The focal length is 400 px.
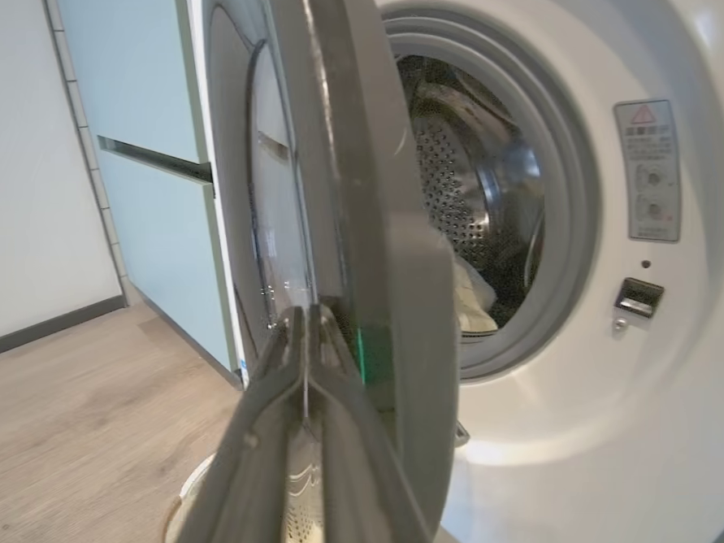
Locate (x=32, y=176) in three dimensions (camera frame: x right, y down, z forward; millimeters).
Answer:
(-811, -235, 869)

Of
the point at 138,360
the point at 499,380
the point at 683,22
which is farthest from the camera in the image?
the point at 138,360

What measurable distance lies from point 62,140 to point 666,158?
45.25 inches

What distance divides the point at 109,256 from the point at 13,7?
25.19 inches

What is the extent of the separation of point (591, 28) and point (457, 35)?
82 millimetres

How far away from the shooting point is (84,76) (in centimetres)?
76.2

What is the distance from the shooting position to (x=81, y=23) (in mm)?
677

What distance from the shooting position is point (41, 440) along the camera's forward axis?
2.292 ft

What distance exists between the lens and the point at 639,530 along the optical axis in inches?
12.06

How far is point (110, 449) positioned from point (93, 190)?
2.216 ft

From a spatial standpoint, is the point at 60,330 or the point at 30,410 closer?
the point at 30,410

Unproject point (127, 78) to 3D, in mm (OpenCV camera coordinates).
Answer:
(-394, -327, 615)

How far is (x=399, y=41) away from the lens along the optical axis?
11.97 inches

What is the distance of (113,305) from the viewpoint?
1149 millimetres

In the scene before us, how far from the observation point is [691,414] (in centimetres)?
25.8

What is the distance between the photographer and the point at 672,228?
0.244 metres

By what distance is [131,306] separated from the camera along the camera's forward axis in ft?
3.891

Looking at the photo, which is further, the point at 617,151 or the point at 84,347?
the point at 84,347

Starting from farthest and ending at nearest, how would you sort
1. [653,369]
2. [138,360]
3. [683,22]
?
[138,360], [653,369], [683,22]

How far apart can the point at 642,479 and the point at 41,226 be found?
4.044ft

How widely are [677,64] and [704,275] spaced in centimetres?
11.4

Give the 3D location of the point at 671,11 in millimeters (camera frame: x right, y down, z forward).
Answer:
(147, -124, 199)

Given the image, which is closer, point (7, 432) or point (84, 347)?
point (7, 432)
